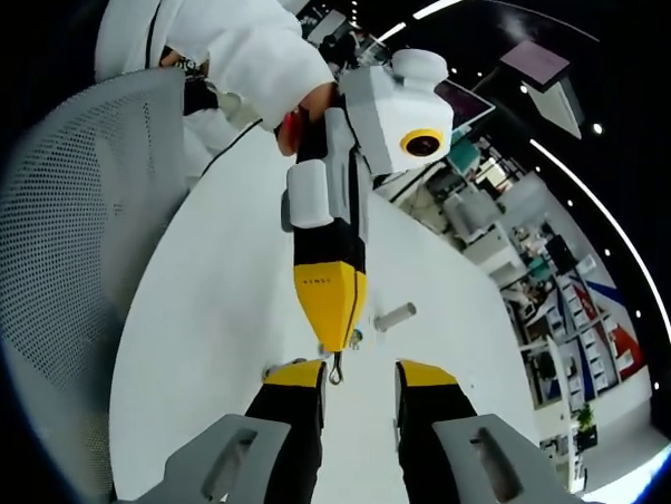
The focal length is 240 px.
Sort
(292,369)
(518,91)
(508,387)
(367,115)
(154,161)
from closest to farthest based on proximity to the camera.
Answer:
(292,369) → (367,115) → (154,161) → (508,387) → (518,91)

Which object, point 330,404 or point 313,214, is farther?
point 330,404

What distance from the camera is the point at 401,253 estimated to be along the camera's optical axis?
19.83 inches

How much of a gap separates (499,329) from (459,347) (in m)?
0.369

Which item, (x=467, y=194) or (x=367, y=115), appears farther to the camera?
(x=467, y=194)

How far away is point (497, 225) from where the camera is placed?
2.794 meters

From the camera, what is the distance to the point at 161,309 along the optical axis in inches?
7.00

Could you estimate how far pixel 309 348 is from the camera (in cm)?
25.2

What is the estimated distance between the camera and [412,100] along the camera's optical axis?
0.359ft

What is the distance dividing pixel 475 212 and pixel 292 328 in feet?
9.988

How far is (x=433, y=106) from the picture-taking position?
11.2 cm

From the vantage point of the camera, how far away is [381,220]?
1.770 feet

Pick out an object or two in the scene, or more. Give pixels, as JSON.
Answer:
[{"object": "mesh chair", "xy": [79, 242]}]

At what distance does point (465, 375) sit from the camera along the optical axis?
15.22 inches

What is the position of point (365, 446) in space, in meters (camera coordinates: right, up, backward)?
(0.031, -0.223, -0.204)

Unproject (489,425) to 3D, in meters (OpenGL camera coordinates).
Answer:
(0.046, -0.052, -0.045)

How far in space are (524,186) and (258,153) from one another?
4937 millimetres

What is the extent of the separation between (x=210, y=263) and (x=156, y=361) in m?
0.124
